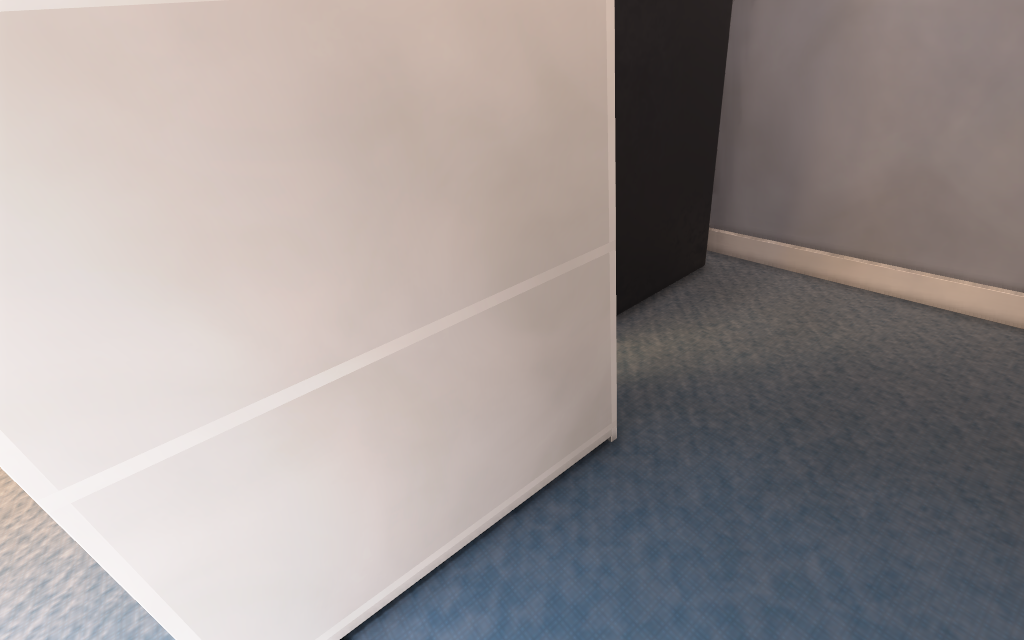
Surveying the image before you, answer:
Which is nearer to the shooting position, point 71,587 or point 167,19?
point 167,19

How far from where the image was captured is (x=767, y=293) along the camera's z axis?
4.957ft

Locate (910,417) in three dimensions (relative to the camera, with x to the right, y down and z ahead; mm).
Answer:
(882, 216, 989)

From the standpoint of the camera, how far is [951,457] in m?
0.89

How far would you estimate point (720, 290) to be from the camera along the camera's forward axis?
5.140 ft

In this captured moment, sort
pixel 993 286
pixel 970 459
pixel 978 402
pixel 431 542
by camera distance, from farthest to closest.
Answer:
1. pixel 993 286
2. pixel 978 402
3. pixel 970 459
4. pixel 431 542

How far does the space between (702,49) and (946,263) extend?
3.065 feet

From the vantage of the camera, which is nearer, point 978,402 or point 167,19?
point 167,19

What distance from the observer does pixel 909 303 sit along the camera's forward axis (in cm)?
136.0

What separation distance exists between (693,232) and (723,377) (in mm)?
633

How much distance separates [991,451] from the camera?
89.2 centimetres

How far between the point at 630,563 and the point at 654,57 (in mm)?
1211

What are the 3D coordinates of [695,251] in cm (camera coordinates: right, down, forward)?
(67.7, -25.3, 164.9)

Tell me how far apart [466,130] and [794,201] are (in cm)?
144.1

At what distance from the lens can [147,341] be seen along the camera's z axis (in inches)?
16.87

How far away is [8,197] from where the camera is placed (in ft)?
1.13

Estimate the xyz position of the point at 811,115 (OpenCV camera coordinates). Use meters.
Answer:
(0.941, -0.643, 1.405)

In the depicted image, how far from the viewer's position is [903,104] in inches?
48.26

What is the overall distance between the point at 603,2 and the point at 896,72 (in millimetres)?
1124

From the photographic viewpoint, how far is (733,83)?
154.9 centimetres

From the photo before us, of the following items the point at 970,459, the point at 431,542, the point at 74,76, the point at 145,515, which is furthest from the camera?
the point at 970,459

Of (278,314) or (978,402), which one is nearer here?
(278,314)

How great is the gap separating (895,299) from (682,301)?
2.043 ft
